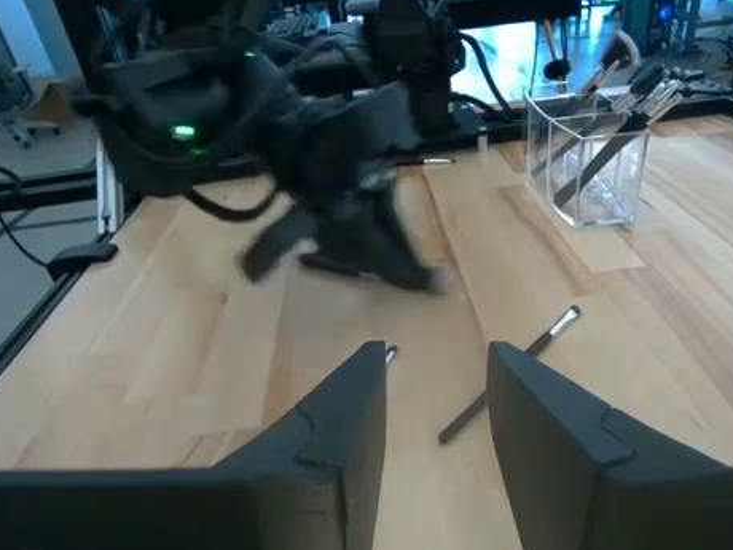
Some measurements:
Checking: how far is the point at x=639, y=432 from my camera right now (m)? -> 0.066 metres
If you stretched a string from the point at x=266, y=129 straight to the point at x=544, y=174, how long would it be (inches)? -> 10.9 inches
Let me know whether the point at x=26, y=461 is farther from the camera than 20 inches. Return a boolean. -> false
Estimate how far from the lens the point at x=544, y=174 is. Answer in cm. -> 48.0 centimetres
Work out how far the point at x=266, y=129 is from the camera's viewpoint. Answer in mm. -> 328 millimetres
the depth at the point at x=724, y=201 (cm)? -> 43.4 centimetres
